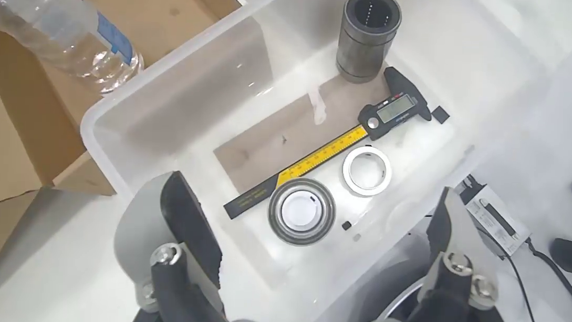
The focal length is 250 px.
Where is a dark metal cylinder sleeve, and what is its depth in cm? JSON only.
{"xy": [372, 16], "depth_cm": 22.5}
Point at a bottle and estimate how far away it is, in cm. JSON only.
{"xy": [59, 8], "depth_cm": 16.5}
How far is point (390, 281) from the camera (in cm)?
24.2
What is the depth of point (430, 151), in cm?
26.6
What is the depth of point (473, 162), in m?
0.166
